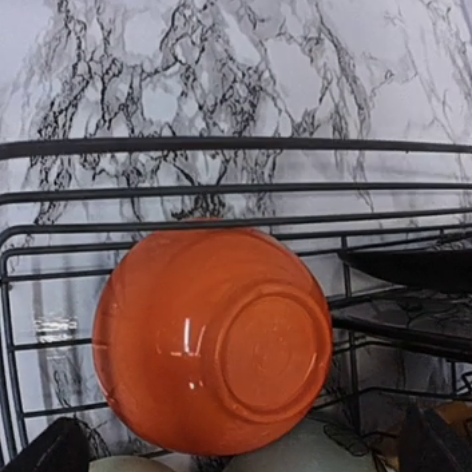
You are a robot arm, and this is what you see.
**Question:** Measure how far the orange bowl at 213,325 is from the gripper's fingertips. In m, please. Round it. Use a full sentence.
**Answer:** The orange bowl at 213,325 is located 0.07m from the end effector's fingertips.

